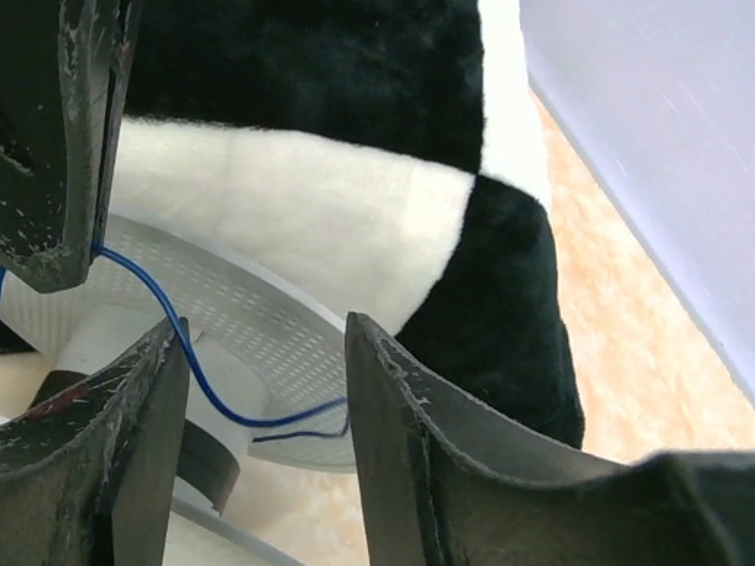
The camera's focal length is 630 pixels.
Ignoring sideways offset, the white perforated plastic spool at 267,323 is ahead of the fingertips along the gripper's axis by 1 inch.
